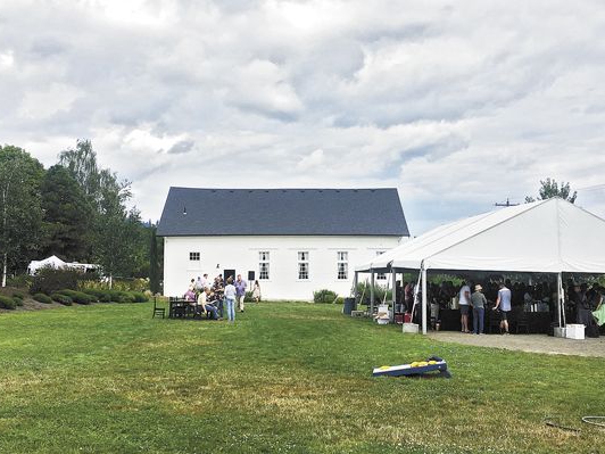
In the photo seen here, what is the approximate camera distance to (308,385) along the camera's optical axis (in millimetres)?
9609

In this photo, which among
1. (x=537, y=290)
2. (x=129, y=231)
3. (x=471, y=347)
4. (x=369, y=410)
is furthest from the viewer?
(x=129, y=231)

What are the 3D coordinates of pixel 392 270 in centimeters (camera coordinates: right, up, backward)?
(289, -138, -2258)

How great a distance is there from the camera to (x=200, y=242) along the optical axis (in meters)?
44.7

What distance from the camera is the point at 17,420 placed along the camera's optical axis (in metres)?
7.14

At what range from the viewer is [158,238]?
48001 mm

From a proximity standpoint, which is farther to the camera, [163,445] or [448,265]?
[448,265]

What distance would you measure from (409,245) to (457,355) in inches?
507

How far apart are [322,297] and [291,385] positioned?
31886 mm

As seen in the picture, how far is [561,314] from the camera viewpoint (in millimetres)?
18624

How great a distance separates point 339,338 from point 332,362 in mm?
4429

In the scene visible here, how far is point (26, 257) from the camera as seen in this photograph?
39033 mm

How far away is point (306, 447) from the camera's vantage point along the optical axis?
6320 mm

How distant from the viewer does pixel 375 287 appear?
3600cm

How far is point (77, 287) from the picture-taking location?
1426 inches

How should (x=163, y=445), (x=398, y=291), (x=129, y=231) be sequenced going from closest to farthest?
(x=163, y=445)
(x=398, y=291)
(x=129, y=231)

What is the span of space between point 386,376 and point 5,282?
97.0ft

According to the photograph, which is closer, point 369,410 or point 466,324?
point 369,410

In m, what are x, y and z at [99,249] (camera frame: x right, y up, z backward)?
(-12.24, -1.37, -42.63)

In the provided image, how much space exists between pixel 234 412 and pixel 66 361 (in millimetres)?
5061

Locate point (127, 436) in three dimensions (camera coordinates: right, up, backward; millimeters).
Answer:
(-1633, -1959, -6613)

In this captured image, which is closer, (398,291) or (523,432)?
(523,432)

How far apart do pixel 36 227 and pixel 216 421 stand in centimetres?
3121
